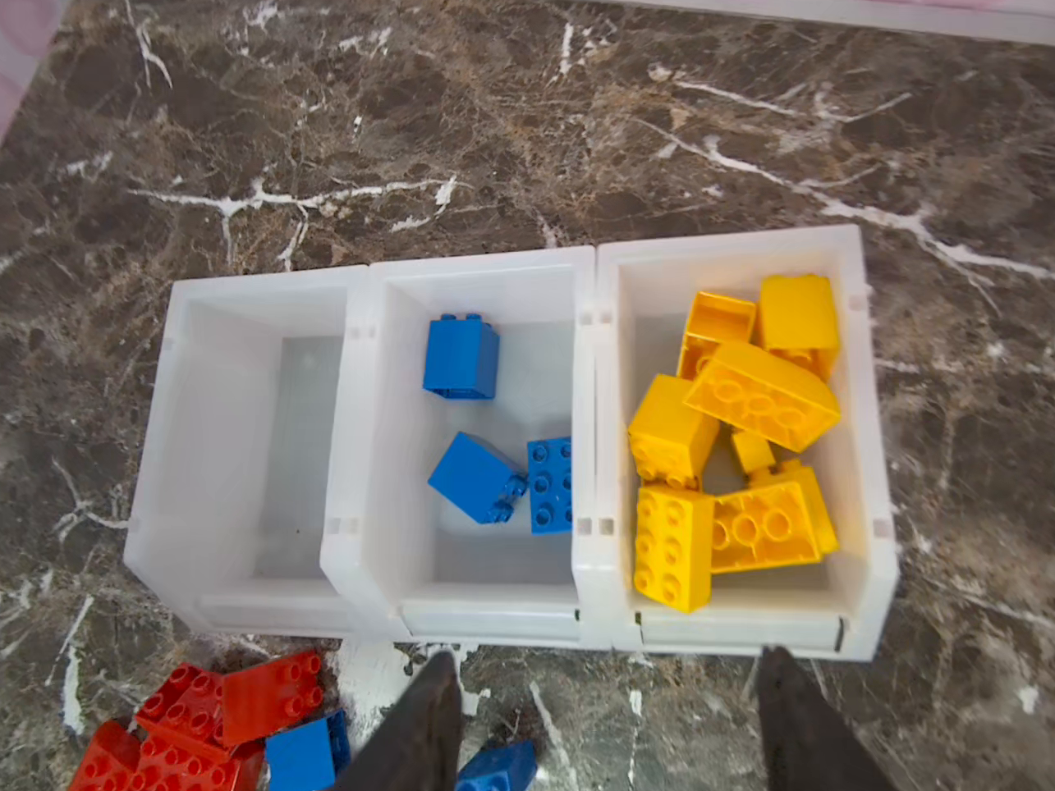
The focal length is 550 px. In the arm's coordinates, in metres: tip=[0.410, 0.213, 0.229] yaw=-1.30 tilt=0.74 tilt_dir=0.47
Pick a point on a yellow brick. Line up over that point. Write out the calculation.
Yellow brick: pixel (672, 580)
Where the gripper would land: (670, 583)
Gap right in the image ~ 0.001 m
Gap up in the image ~ 0.002 m
Image right, in the arm's axes = (cos(yaw), sin(yaw)) = (cos(-1.30), sin(-1.30)) = (0.267, -0.964)
Image up, in the arm's axes = (-sin(yaw), cos(yaw)) = (0.964, 0.267)
Move = gap right * image right + gap up * image up = 0.001 * (0.267, -0.964) + 0.002 * (0.964, 0.267) = (0.002, 0.000) m
Goal = tip + move = (0.410, 0.213) + (0.002, 0.000) = (0.412, 0.213) m
Length of the move = sqrt(0.002**2 + 0.000**2) = 0.002 m
Lined up to begin with (within 0.02 m)? 0.002 < 0.02, so yes
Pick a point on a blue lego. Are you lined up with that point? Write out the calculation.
Blue lego: pixel (465, 345)
Where the gripper would land: (670, 583)
Gap right in the image ~ -0.114 m
Gap up in the image ~ 0.116 m
Image right, in the arm's axes = (cos(yaw), sin(yaw)) = (cos(-1.30), sin(-1.30)) = (0.267, -0.964)
Image up, in the arm's axes = (-sin(yaw), cos(yaw)) = (0.964, 0.267)
Move = gap right * image right + gap up * image up = -0.114 * (0.267, -0.964) + 0.116 * (0.964, 0.267) = (0.081, 0.141) m
Goal = tip + move = (0.410, 0.213) + (0.081, 0.141) = (0.491, 0.354) m
Length of the move = sqrt(0.081**2 + 0.141**2) = 0.163 m
Lined up (within 0.02 m)? 0.163 >= 0.02, so no
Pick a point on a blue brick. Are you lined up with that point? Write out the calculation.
Blue brick: pixel (306, 755)
Where the gripper would land: (670, 583)
Gap right in the image ~ -0.203 m
Gap up in the image ~ -0.091 m
Image right, in the arm's axes = (cos(yaw), sin(yaw)) = (cos(-1.30), sin(-1.30)) = (0.267, -0.964)
Image up, in the arm's axes = (-sin(yaw), cos(yaw)) = (0.964, 0.267)
Move = gap right * image right + gap up * image up = -0.203 * (0.267, -0.964) + (-0.091) * (0.964, 0.267) = (-0.142, 0.171) m
Goal = tip + move = (0.410, 0.213) + (-0.142, 0.171) = (0.268, 0.384) m
Length of the move = sqrt((-0.142)**2 + 0.171**2) = 0.222 m
Lined up (within 0.02 m)? 0.222 >= 0.02, so no
